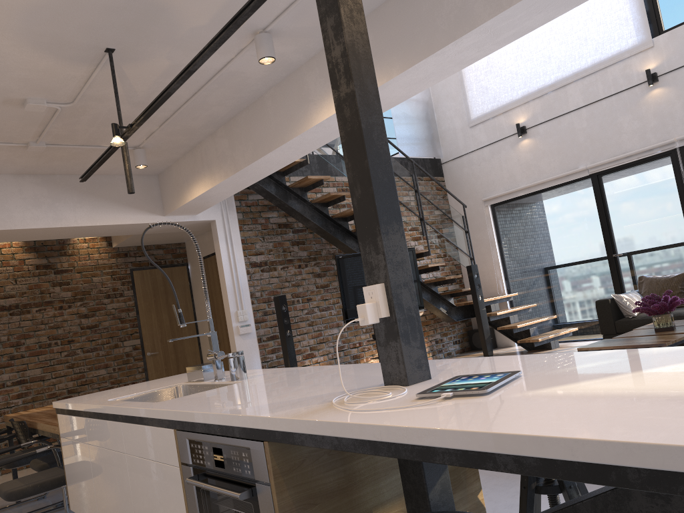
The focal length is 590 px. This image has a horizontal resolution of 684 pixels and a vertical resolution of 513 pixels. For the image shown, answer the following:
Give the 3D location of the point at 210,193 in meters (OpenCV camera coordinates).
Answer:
(-1.23, -0.68, 5.54)

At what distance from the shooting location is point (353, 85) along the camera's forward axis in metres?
1.71

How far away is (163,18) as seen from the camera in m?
3.22

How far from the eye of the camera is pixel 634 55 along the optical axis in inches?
266

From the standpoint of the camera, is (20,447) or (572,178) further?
(572,178)

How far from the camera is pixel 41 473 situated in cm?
380

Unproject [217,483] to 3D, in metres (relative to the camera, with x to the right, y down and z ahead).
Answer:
(-0.39, 0.68, 1.85)

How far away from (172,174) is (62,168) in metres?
1.01

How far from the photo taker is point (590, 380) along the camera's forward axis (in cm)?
128

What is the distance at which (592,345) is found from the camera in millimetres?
4452

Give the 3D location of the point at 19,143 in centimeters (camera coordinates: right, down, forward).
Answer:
(-254, -96, 466)

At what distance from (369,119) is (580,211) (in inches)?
255

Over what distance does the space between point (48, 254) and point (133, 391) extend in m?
4.70

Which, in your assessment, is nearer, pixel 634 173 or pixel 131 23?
pixel 131 23

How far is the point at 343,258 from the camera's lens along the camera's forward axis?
20.9ft

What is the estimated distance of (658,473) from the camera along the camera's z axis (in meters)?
0.79

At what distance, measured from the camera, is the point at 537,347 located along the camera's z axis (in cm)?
756

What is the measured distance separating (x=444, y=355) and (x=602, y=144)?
346cm

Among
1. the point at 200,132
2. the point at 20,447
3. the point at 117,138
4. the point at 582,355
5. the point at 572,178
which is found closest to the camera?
the point at 582,355

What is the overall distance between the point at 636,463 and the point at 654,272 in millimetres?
6883

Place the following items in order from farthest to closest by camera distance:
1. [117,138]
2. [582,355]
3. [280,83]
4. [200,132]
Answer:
[200,132] > [280,83] > [117,138] > [582,355]

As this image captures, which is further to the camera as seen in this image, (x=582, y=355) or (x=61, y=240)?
(x=61, y=240)

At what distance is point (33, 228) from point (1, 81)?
6.99 feet
